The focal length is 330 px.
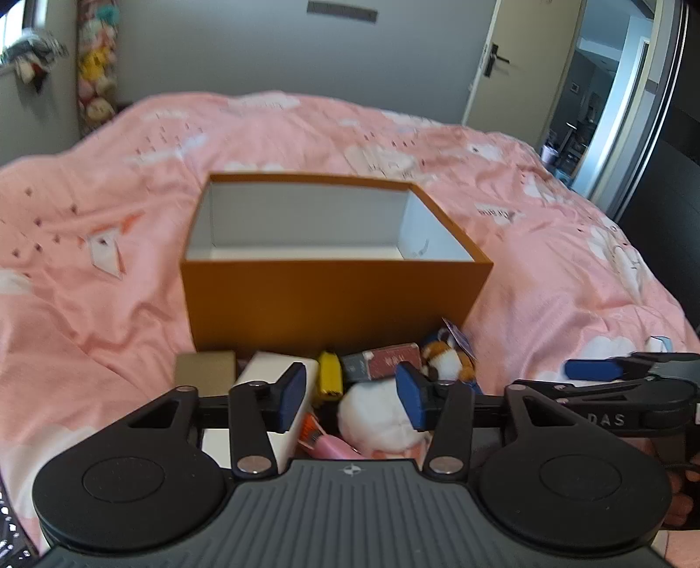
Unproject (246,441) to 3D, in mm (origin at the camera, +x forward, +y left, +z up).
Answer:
(68, 24, -35)

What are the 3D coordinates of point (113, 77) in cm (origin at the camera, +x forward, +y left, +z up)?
(126.6, 145.1, 130.9)

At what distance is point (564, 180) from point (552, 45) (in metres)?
2.021

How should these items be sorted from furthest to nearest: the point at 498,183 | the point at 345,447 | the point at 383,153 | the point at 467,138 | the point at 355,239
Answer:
the point at 467,138 > the point at 498,183 > the point at 383,153 > the point at 355,239 > the point at 345,447

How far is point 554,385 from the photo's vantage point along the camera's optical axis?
169mm

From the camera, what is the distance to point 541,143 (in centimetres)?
216.6

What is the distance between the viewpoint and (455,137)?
109.1 centimetres

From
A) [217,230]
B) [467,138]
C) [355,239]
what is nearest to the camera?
[217,230]

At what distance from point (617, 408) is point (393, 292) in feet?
0.726

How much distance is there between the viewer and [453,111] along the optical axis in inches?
77.34

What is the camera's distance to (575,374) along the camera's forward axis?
0.762 feet

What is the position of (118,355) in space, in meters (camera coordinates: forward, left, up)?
(0.272, 0.241, -0.067)

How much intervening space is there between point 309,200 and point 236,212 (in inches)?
4.11

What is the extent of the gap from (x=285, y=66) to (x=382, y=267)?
6.332 ft

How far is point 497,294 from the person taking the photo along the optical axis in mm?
378

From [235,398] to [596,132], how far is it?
12.802 feet

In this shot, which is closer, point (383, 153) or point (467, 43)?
point (383, 153)

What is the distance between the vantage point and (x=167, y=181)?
1.608 ft

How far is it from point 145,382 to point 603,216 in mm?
1184

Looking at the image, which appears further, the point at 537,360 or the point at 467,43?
the point at 467,43

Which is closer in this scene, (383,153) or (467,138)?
(383,153)

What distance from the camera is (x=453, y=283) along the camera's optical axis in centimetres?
32.1

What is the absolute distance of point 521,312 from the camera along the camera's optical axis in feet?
1.140
